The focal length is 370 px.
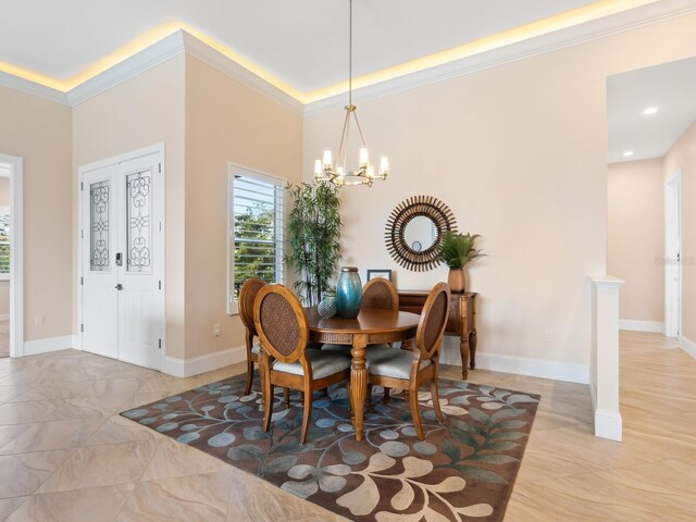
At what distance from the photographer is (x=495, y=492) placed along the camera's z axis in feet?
6.01

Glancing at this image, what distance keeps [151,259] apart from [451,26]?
3915 millimetres

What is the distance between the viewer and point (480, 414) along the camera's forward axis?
2.76 meters

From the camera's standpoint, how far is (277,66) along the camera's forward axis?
4430 millimetres

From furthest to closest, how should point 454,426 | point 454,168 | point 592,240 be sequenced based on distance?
point 454,168 → point 592,240 → point 454,426

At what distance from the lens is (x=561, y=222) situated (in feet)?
12.0

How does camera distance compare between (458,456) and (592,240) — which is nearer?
(458,456)

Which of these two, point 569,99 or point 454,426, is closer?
point 454,426

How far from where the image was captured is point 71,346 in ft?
16.2

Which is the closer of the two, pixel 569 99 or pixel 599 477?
pixel 599 477

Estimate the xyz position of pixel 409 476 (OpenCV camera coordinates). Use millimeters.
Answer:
(323, 1136, 1958)

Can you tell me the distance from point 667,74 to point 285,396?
436 centimetres

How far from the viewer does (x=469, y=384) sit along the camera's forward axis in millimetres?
3488

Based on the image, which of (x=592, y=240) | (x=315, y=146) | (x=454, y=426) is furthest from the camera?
(x=315, y=146)

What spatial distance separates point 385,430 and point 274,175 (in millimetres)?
3442

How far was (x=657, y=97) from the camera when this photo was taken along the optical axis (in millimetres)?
3785

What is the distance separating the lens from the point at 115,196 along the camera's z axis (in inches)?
174

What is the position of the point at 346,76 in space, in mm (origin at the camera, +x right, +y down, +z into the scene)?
(-21, -2320, 4684)

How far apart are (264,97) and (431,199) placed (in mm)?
2432

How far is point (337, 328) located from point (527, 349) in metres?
2.48

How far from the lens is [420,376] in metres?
2.41

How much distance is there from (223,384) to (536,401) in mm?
2735

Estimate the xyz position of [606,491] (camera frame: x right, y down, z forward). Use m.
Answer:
(1.28, 1.14, 1.85)
